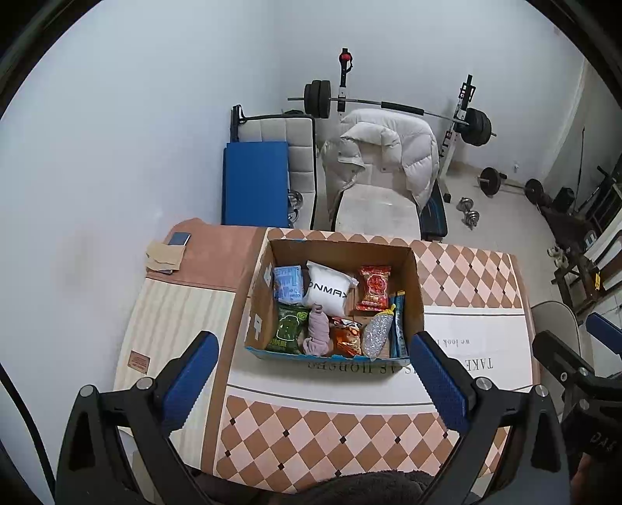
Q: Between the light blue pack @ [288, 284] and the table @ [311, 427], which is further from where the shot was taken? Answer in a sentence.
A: As for the table @ [311, 427] and the light blue pack @ [288, 284], the farther away is the light blue pack.
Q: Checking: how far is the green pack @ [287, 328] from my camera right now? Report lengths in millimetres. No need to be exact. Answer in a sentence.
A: The green pack @ [287, 328] lies at roughly 483 millimetres from the camera.
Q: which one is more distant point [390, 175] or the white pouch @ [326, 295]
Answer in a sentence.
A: When point [390, 175] and the white pouch @ [326, 295] are compared by camera distance, the farther is point [390, 175].
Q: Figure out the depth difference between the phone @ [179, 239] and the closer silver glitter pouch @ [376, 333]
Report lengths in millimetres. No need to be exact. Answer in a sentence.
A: The front-to-back separation from the silver glitter pouch @ [376, 333] back to the phone @ [179, 239] is 221 millimetres.
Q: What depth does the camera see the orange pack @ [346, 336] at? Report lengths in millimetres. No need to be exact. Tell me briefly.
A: The orange pack @ [346, 336] sits 487 millimetres from the camera.
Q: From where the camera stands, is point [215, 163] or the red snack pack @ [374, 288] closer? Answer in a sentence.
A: Out of point [215, 163] and the red snack pack @ [374, 288], closest to the camera is the red snack pack @ [374, 288].
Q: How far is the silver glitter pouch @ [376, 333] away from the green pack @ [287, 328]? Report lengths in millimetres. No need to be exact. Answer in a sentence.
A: Between the silver glitter pouch @ [376, 333] and the green pack @ [287, 328], the distance is 188 millimetres.
